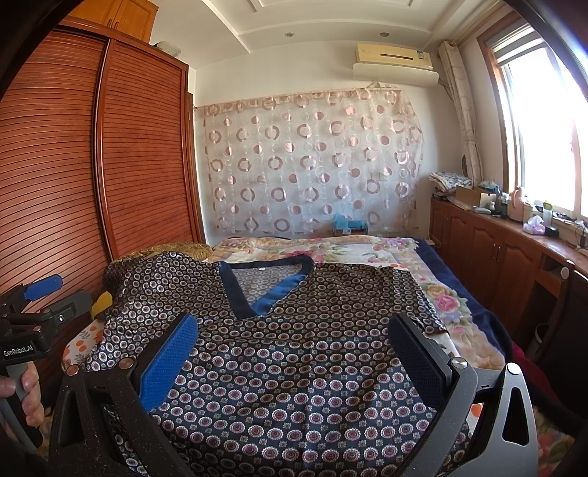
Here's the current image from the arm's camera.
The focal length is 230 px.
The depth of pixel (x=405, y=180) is 193.4 centimetres.
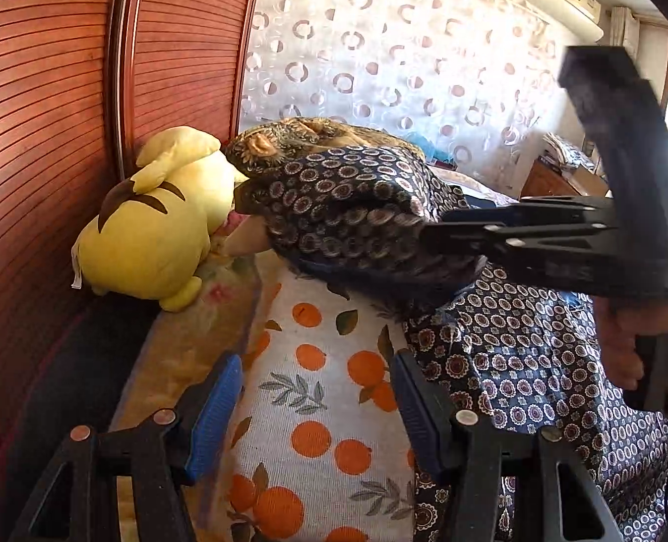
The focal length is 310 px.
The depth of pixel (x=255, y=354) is 17.4 centimetres.
